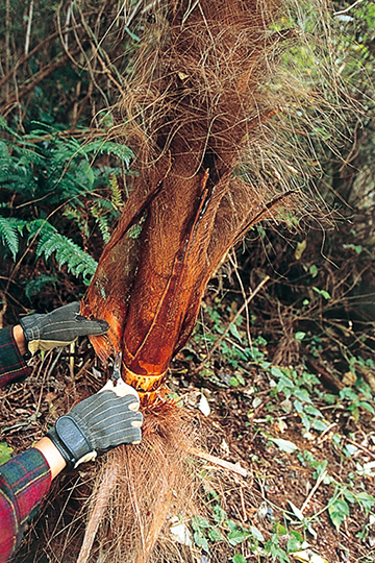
The direct distance between the black and gray glove at [98, 424] and the fern frond at [61, 249] works out to 1.5 ft.
The range from the camera to the thin twig at [232, 322] is 4.9 ft.
By my estimate, the cutting tool at [117, 370] is 3.3 ft from the camera.
From the viewpoint of this photo, the black and gray glove at [98, 424] is 3.1 ft away.
Measured from the camera, the green fern leaf at [115, 192] is 4.2 ft away.
Seen from the camera, the fern frond at [61, 249] lies at a depth of 4.1 ft.
Out of the spot at pixel [342, 186] and the spot at pixel [239, 201], the one further from the camera is the spot at pixel [342, 186].
The spot at pixel [220, 224] lies at roughly 3.4 ft from the camera.
